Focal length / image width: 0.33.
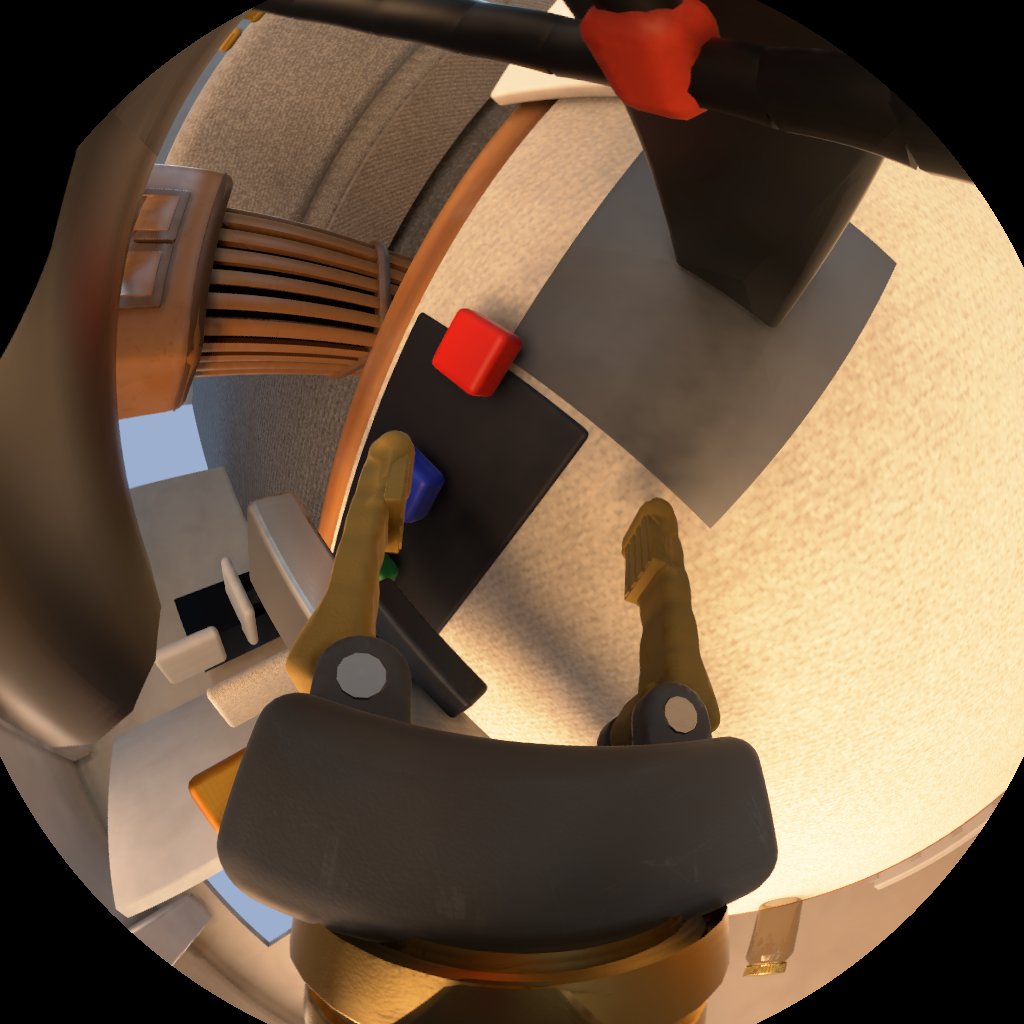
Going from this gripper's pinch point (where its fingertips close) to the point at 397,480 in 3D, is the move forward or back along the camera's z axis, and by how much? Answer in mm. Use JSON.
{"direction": "back", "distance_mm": 33}

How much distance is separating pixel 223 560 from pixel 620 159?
2.484 metres

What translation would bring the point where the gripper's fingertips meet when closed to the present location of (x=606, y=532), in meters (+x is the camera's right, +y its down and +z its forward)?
(0.046, 0.018, 0.047)

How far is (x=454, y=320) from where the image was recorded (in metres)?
0.167

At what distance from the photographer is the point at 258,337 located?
360 mm

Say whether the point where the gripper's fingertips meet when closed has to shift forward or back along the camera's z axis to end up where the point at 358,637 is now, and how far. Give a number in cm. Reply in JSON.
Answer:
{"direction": "back", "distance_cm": 7.9}

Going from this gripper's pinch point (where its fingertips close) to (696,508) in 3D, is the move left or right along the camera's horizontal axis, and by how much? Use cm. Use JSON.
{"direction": "right", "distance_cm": 8.6}

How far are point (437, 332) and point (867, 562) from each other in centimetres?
29.3

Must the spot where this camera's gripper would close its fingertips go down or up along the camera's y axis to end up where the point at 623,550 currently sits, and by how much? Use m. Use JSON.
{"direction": "down", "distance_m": 0.023}

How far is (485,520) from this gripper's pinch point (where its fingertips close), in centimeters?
8.9

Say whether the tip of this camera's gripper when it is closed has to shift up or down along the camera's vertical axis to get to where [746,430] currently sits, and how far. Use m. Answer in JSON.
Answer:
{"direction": "up", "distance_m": 0.032}

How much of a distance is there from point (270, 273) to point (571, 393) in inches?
19.89

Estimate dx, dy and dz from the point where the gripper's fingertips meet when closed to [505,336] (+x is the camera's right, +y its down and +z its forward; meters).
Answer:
(-0.009, -0.081, 0.021)

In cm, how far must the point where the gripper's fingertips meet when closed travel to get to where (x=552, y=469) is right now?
5.8

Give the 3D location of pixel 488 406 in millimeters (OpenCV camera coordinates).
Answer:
(-14, -64, 200)

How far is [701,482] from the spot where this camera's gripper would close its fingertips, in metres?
0.088

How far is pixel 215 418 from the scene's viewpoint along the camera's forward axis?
322.3 cm

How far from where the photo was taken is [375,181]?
0.776 metres

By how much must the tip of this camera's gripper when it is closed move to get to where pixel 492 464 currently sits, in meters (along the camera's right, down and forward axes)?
(-0.018, -0.022, 0.072)

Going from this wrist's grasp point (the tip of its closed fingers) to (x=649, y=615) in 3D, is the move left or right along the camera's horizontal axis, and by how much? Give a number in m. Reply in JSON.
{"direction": "right", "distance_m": 0.038}
